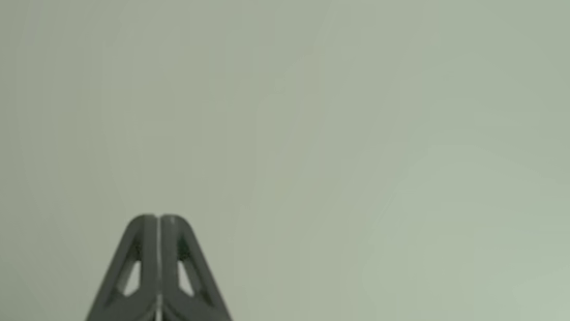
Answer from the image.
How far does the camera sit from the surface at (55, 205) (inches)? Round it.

25in

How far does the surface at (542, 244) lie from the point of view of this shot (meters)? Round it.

0.74m

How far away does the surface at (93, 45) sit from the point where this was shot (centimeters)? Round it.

53cm

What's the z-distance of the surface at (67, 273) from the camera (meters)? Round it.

0.70m

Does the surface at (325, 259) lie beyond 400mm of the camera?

yes

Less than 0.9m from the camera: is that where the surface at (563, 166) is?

yes

